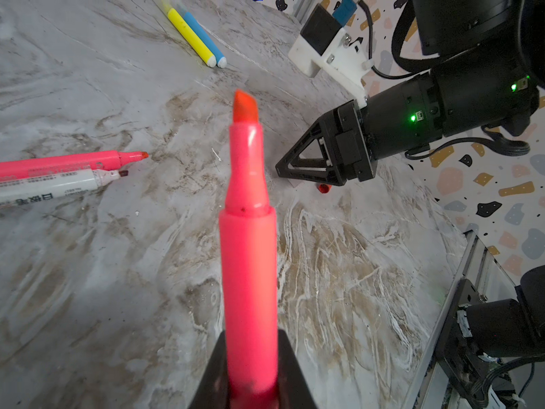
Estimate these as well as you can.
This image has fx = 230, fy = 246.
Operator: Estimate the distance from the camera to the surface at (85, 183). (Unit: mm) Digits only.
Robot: 163
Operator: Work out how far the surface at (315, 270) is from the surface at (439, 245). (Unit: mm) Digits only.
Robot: 327
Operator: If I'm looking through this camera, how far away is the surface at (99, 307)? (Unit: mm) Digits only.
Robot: 142
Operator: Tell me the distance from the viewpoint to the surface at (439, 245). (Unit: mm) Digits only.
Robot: 451
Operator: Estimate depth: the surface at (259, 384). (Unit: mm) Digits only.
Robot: 60
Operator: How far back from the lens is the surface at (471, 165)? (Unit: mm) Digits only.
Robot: 563
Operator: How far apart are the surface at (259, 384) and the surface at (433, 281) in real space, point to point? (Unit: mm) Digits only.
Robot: 414
